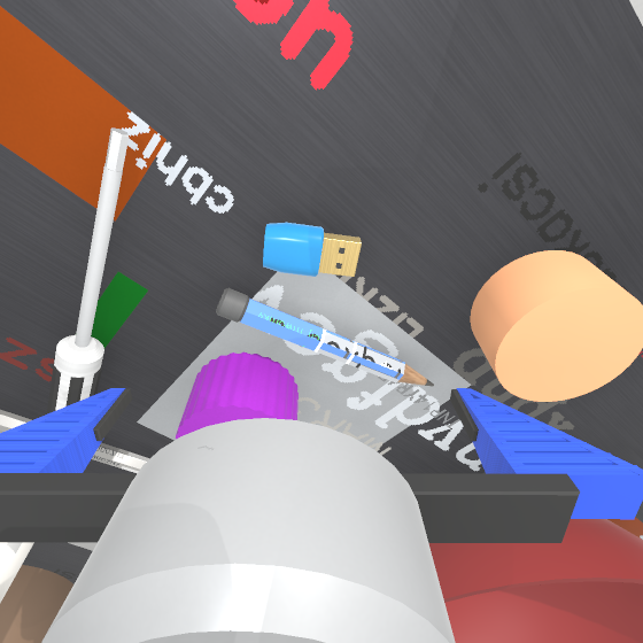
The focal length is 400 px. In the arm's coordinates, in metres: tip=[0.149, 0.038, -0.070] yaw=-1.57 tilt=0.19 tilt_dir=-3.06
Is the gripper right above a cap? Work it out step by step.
Cap: pixel (239, 392)
Where the gripper would land: (294, 343)
Offset right in the picture ≈ -0.018 m
Offset up in the picture ≈ -0.005 m
Picture right, in the arm's axes = (cos(yaw), sin(yaw)) = (cos(-1.57), sin(-1.57)) = (0.001, -1.000)
Picture up, in the arm's axes = (-sin(yaw), cos(yaw)) = (1.000, 0.001)
Move = offset right · picture right + offset up · picture up = -0.018 · (0.001, -1.000) + (-0.005) · (1.000, 0.001) = (-0.005, 0.018) m
New position = tip + move = (0.149, 0.038) + (-0.005, 0.018) = (0.144, 0.056) m
Length of the move = √((-0.005)² + 0.018²) = 0.019 m
Lined up (within 0.02 m)? 0.019 < 0.02, so yes
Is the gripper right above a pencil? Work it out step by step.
Pencil: pixel (315, 338)
Where the gripper would land: (294, 343)
Offset right in the picture ≈ 0.008 m
Offset up in the picture ≈ 0.009 m
Picture right, in the arm's axes = (cos(yaw), sin(yaw)) = (cos(-1.57), sin(-1.57)) = (0.001, -1.000)
Picture up, in the arm's axes = (-sin(yaw), cos(yaw)) = (1.000, 0.001)
Move = offset right · picture right + offset up · picture up = 0.008 · (0.001, -1.000) + 0.009 · (1.000, 0.001) = (0.009, -0.008) m
New position = tip + move = (0.149, 0.038) + (0.009, -0.008) = (0.158, 0.030) m
Length of the move = √(0.009² + (-0.008)²) = 0.012 m
Lined up (within 0.02 m)? 0.012 < 0.02, so yes
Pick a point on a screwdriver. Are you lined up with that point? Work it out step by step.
Screwdriver: pixel (83, 348)
Where the gripper would land: (294, 343)
Offset right in the picture ≈ -0.074 m
Offset up in the picture ≈ 0.007 m
Picture right, in the arm's axes = (cos(yaw), sin(yaw)) = (cos(-1.57), sin(-1.57)) = (0.001, -1.000)
Picture up, in the arm's axes = (-sin(yaw), cos(yaw)) = (1.000, 0.001)
Move = offset right · picture right + offset up · picture up = -0.074 · (0.001, -1.000) + 0.007 · (1.000, 0.001) = (0.007, 0.074) m
New position = tip + move = (0.149, 0.038) + (0.007, 0.074) = (0.156, 0.112) m
Length of the move = √(0.007² + 0.074²) = 0.074 m
Lined up (within 0.02 m)? 0.074 ≥ 0.02, so no
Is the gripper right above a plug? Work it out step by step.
Plug: pixel (309, 250)
Where the gripper would land: (294, 343)
Offset right in the picture ≈ 0.007 m
Offset up in the picture ≈ 0.043 m
Picture right, in the arm's axes = (cos(yaw), sin(yaw)) = (cos(-1.57), sin(-1.57)) = (0.001, -1.000)
Picture up, in the arm's axes = (-sin(yaw), cos(yaw)) = (1.000, 0.001)
Move = offset right · picture right + offset up · picture up = 0.007 · (0.001, -1.000) + 0.043 · (1.000, 0.001) = (0.043, -0.007) m
New position = tip + move = (0.149, 0.038) + (0.043, -0.007) = (0.192, 0.031) m
Length of the move = √(0.043² + (-0.007)²) = 0.044 m
Lined up (within 0.02 m)? 0.044 ≥ 0.02, so no
